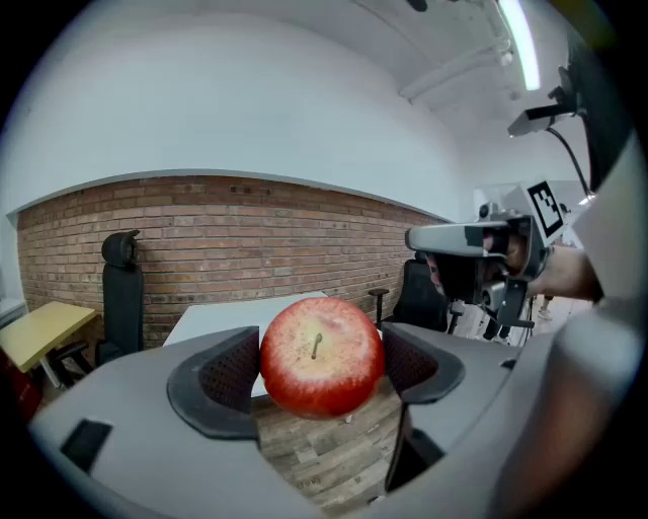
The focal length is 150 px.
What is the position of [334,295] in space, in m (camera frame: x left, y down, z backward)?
(-0.078, 0.269, -1.081)

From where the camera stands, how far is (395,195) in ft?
3.632

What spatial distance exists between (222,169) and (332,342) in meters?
0.792

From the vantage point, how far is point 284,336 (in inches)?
3.29

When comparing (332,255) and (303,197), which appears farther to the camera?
(332,255)

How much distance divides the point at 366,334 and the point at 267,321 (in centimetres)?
64.6

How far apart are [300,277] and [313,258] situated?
14.2 cm

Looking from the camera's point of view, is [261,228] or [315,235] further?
[315,235]

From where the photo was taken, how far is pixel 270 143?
2.064ft

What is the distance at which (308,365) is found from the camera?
71mm

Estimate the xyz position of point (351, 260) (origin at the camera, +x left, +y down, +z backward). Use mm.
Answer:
(-208, 13, -1120)

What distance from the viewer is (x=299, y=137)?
691 mm

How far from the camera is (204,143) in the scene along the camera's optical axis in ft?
1.583

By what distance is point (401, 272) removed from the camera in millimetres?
1459

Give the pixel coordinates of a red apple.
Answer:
[321, 354]

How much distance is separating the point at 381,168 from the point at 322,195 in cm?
50.6

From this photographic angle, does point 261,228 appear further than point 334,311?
Yes

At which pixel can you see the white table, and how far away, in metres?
(213, 320), 0.566 metres

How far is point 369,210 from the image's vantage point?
1.157 metres

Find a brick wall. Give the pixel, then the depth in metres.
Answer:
(203,233), 0.652 metres
